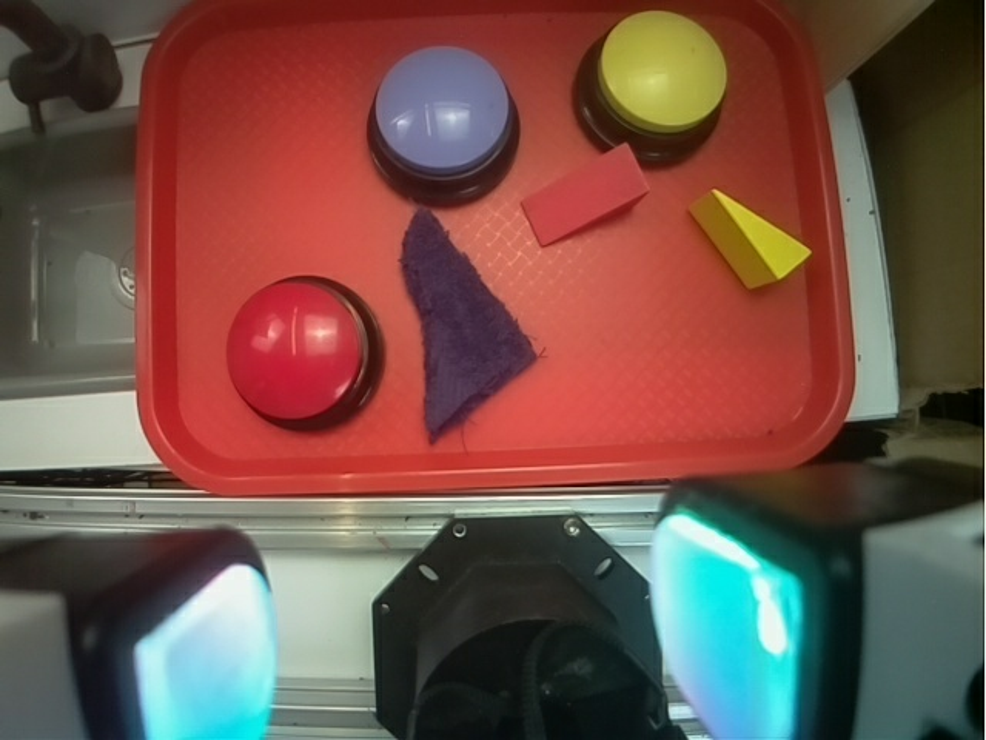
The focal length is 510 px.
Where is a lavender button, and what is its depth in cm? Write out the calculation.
Pixel: (442, 116)
Edges: (376, 98), (511, 132)
Apparent size = √((511 - 376)² + (132 - 98)²) = 139 px
Physical size ≈ 7.3 cm
Distance = focal length · physical size / apparent size = 510 · 7.3 / 139 = 26.8 cm
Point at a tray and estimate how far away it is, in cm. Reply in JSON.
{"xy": [201, 185], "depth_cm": 29.2}
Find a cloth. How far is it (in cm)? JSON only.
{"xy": [452, 324], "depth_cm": 28.0}
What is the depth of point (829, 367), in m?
0.29
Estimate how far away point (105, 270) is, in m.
0.30
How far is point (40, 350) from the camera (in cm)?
29.5
